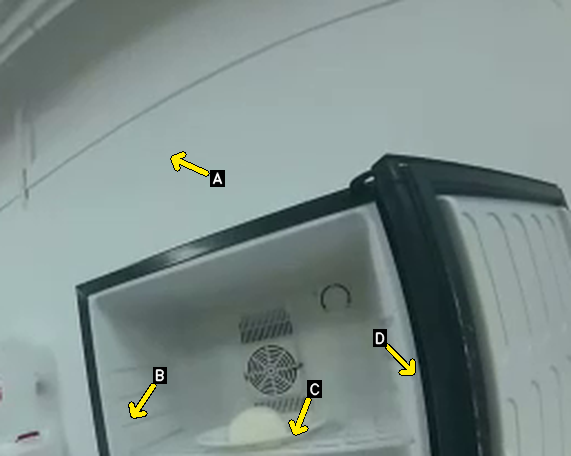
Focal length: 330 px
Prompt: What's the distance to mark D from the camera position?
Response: Approx. 29.9 cm.

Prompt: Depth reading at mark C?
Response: Approx. 35.4 cm.

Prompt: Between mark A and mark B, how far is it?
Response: Approx. 102.1 cm.

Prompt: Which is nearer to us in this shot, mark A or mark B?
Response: Mark B.

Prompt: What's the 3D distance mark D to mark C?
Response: Approx. 15.6 cm.

